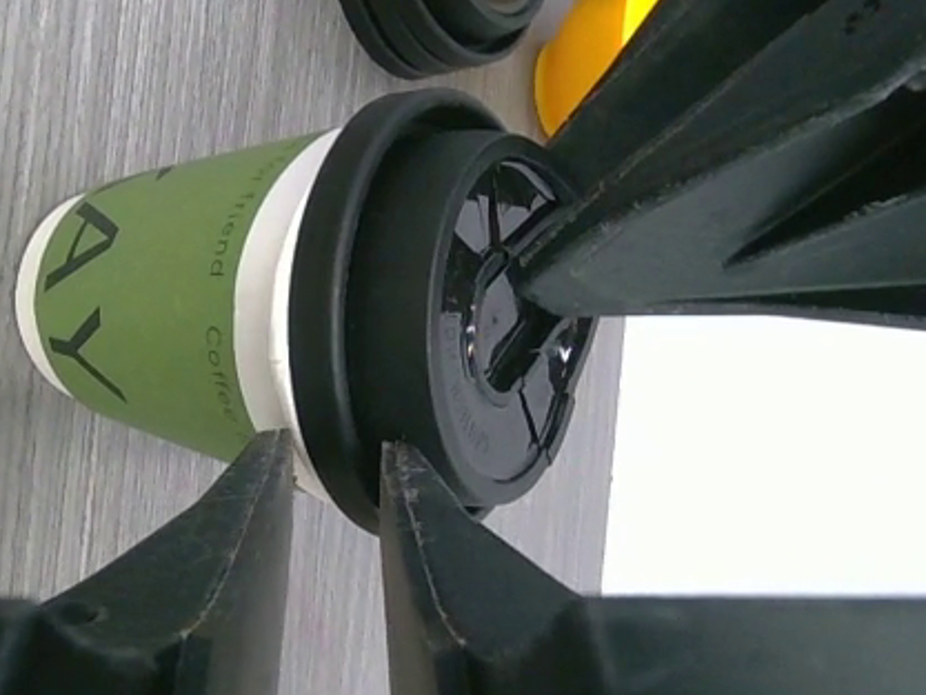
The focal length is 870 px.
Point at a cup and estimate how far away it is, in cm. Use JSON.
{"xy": [289, 285], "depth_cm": 14.3}
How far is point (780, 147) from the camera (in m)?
0.12
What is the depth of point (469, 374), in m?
0.16
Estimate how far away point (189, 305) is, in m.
0.16
